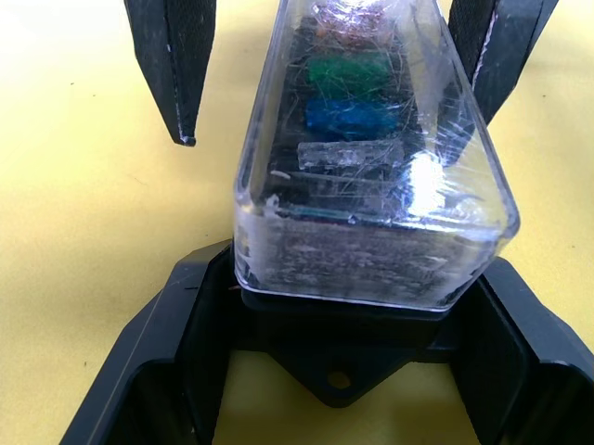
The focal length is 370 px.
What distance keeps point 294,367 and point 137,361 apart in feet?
0.100

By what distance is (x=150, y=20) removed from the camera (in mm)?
75

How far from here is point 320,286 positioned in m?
0.062

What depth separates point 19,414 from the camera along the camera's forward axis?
0.263ft

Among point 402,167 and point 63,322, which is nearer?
point 402,167

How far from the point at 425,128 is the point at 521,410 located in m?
0.051

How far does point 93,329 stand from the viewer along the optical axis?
0.088 metres

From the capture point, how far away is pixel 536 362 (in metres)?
0.057

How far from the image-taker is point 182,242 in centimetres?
10.1

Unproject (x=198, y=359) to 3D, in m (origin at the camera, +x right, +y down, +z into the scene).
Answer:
(-0.016, 0.023, 0.063)

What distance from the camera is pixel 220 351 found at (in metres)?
0.074

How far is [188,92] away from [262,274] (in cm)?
5.1

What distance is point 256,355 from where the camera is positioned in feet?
0.278

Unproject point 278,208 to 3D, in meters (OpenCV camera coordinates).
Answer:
(-0.002, -0.002, 0.053)

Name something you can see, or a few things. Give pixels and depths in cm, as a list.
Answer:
- fuse box [338,362]: 7.4 cm

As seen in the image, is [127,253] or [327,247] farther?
[127,253]

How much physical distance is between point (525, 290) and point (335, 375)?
4.0 cm
